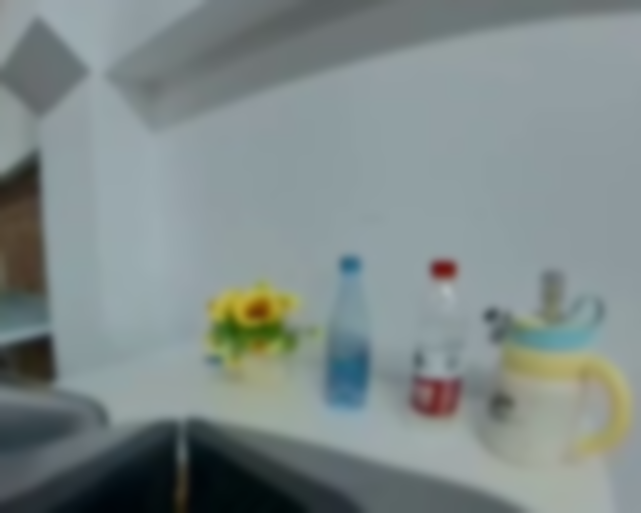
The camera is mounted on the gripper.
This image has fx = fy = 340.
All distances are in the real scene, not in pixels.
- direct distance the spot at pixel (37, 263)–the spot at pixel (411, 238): 167.9 cm
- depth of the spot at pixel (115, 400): 46.5 cm
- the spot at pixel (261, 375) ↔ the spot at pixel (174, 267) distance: 43.2 cm
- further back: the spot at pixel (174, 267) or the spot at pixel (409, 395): the spot at pixel (174, 267)
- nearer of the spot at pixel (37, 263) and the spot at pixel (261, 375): the spot at pixel (261, 375)
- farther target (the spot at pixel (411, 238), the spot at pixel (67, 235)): the spot at pixel (67, 235)
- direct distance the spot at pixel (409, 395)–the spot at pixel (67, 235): 91.0 cm
